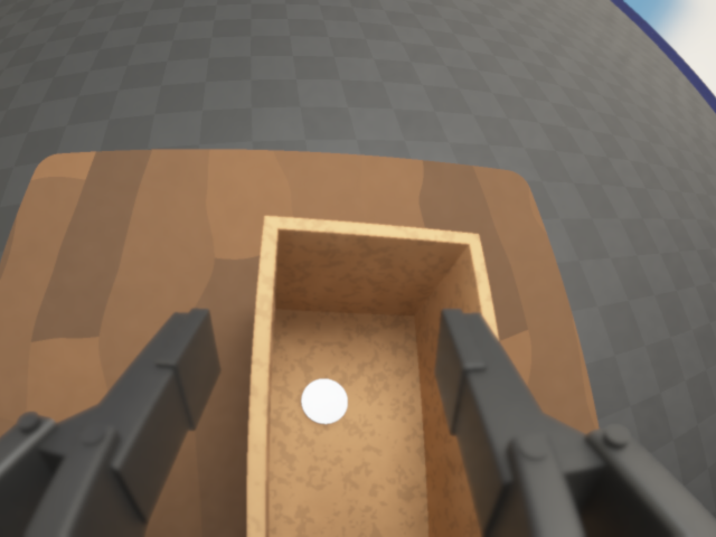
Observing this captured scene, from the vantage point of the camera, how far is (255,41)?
289 mm

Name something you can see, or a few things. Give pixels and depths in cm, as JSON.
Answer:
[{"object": "bin", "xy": [384, 368], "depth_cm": 17.9}, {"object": "coin", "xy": [324, 402], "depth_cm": 16.5}]

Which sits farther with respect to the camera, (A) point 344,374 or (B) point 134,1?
(B) point 134,1

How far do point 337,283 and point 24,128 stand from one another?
24.8 centimetres

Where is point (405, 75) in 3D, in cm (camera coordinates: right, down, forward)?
(3.7, -14.9, 29.8)

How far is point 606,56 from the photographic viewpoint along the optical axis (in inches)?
17.17

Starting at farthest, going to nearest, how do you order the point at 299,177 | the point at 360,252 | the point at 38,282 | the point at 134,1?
the point at 134,1, the point at 299,177, the point at 38,282, the point at 360,252

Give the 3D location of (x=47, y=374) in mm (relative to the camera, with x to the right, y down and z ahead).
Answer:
(-140, 48, 148)

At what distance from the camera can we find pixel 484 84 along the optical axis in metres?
0.316

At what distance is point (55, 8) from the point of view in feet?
0.948

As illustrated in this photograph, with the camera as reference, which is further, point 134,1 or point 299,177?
point 134,1

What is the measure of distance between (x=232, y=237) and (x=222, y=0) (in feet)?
0.889

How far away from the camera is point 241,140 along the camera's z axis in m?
0.233

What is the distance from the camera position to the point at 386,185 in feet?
0.773

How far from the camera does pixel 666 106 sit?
0.412 metres

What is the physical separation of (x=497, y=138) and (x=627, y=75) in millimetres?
326

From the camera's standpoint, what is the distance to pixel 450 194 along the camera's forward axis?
0.242m

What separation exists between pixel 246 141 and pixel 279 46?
0.113 m
